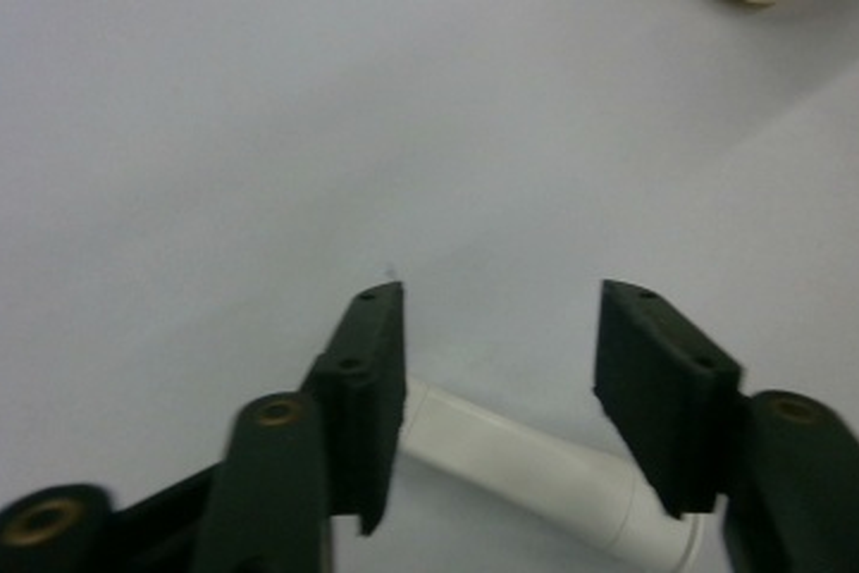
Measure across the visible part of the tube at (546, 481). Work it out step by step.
True span: about 2.0 cm
Edges: (532, 511), (566, 442)
Span in the image = sqrt((566 - 532)^2 + (511 - 442)^2) = 77 px
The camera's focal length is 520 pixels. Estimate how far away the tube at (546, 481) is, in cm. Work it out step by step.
Depth = focal length * true span / span in the image = 520 * 2.0 / 77 = 13.5 cm
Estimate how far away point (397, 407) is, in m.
0.09
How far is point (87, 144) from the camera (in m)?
0.18
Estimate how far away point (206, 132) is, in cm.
18.1
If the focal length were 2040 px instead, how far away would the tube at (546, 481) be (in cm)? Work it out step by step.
Depth = focal length * true span / span in the image = 2040 * 2.0 / 77 = 53.0 cm
